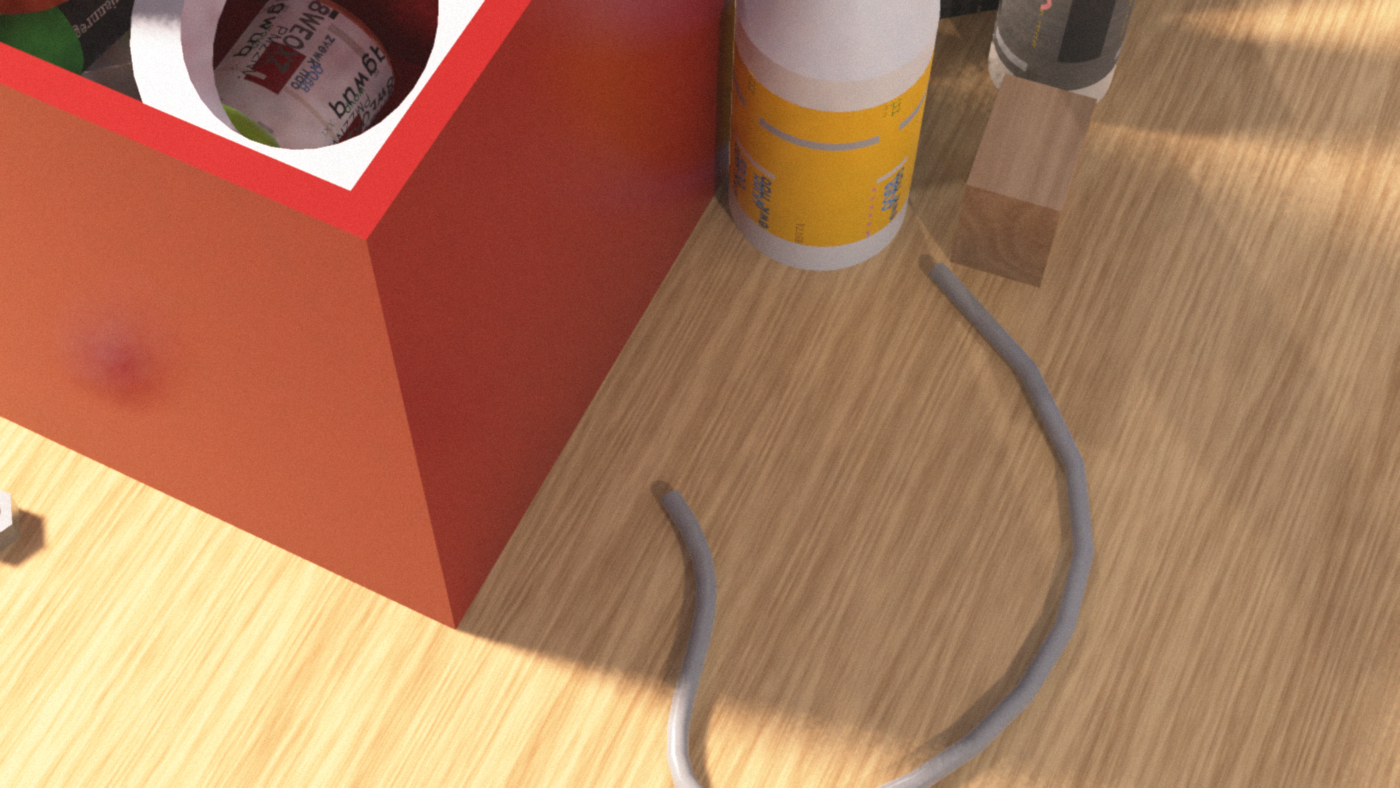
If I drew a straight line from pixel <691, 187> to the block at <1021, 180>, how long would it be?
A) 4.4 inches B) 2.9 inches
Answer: A) 4.4 inches
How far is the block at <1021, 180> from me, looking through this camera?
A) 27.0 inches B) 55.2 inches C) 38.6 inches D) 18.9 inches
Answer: A) 27.0 inches
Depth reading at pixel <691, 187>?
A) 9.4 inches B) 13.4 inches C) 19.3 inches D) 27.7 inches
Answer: D) 27.7 inches
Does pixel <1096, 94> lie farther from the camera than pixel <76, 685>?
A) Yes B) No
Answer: A) Yes
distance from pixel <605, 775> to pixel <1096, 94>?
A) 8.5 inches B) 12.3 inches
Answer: B) 12.3 inches
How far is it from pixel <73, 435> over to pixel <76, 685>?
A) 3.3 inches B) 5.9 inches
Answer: A) 3.3 inches
